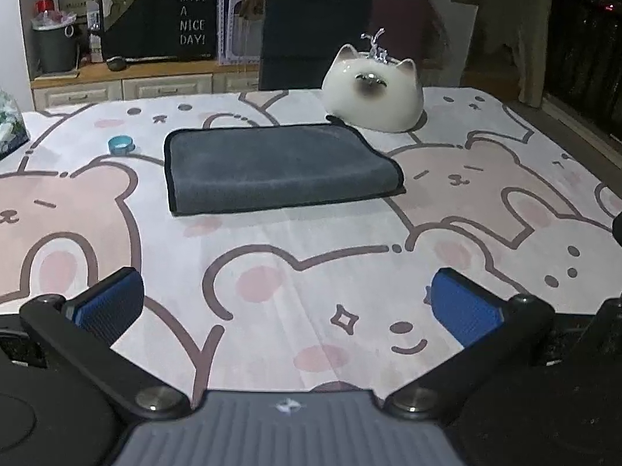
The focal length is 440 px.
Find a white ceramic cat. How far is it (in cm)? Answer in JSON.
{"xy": [370, 90], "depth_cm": 68.9}
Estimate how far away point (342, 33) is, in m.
1.447
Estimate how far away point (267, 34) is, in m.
1.354
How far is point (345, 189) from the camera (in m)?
0.549
